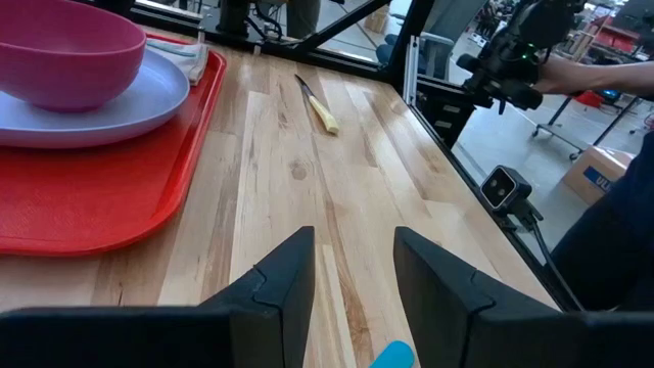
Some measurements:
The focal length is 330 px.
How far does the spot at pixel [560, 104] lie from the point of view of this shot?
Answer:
168.6 in
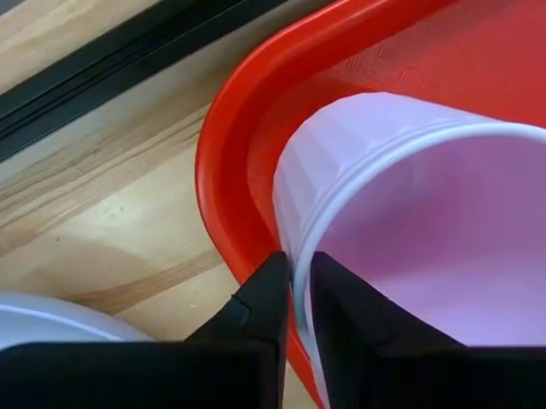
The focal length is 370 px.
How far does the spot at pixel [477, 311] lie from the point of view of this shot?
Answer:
5.0 in
